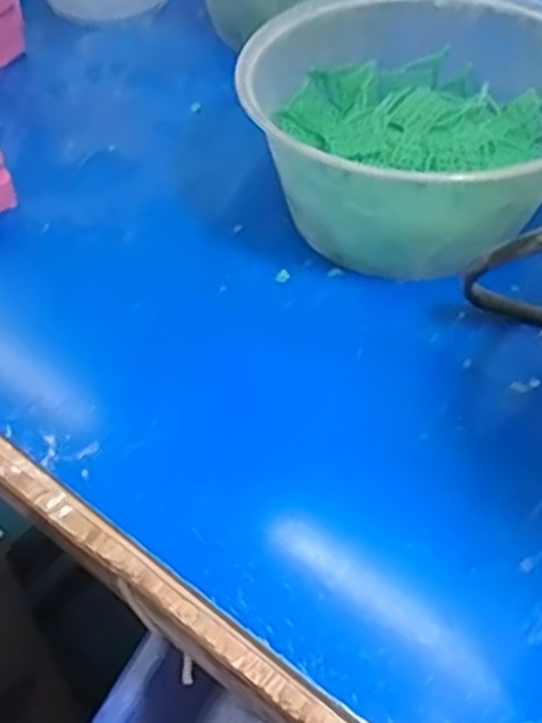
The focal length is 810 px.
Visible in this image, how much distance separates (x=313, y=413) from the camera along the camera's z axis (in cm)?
34.4

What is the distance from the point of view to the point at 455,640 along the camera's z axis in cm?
27.8

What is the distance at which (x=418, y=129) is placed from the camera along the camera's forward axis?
1.376ft

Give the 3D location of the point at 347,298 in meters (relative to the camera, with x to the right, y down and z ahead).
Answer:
(0.035, -0.029, 0.391)

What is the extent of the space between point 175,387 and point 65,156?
19.1cm

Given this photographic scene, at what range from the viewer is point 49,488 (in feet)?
1.037

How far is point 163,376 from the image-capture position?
35.8 centimetres

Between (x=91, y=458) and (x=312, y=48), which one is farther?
(x=312, y=48)

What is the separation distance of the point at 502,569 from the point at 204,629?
0.357 ft

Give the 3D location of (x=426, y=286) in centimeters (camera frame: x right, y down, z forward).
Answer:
(7.3, -3.5, 39.8)

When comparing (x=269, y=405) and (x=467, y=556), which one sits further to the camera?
(x=269, y=405)

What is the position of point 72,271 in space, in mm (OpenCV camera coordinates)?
(-99, -45, 400)

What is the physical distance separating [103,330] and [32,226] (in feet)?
0.296

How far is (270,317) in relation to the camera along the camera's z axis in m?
0.382

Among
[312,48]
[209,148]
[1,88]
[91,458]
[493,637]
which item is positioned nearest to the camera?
[493,637]

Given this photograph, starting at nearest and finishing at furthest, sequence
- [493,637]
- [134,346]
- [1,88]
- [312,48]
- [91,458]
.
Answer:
[493,637]
[91,458]
[134,346]
[312,48]
[1,88]

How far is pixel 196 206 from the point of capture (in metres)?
0.440

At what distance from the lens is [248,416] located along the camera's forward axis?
1.135 ft

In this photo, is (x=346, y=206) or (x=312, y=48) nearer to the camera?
(x=346, y=206)

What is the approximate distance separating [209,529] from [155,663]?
75 millimetres

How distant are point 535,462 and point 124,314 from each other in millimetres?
191

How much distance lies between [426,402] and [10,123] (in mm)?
315

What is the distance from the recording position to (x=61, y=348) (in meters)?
0.364
